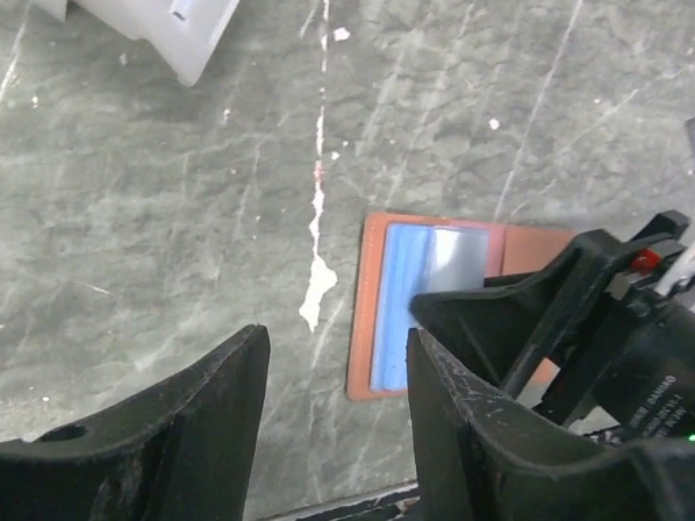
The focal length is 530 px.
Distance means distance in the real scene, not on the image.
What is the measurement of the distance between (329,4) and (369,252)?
126 millimetres

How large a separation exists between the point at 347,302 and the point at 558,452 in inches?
8.79

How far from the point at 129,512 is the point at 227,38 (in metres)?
0.225

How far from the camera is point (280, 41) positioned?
256mm

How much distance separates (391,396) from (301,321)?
0.254 ft

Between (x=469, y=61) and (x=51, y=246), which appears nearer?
(x=51, y=246)

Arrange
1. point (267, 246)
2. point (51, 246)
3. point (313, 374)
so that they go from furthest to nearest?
point (313, 374), point (267, 246), point (51, 246)

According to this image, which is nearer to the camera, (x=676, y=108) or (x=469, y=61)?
(x=469, y=61)

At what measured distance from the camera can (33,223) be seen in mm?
216

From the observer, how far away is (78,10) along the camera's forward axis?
215mm

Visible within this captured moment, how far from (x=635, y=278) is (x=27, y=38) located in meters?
0.250

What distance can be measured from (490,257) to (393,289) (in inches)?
2.95

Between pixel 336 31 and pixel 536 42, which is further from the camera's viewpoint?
pixel 536 42

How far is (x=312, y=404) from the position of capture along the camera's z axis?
28.9 cm

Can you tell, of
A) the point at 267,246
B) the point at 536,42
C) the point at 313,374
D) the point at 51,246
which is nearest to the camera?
the point at 51,246

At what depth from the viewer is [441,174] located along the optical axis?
31.1 centimetres

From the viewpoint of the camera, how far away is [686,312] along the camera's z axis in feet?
0.701

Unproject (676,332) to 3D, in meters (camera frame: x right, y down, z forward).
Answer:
(0.130, 0.029, 0.206)

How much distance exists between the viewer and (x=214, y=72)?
0.797 feet

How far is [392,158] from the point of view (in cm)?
29.3

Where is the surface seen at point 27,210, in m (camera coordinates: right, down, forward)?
(-0.128, -0.020, 0.215)

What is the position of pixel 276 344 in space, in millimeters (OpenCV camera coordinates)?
(-36, 43, 274)

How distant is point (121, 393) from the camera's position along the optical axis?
0.240 meters
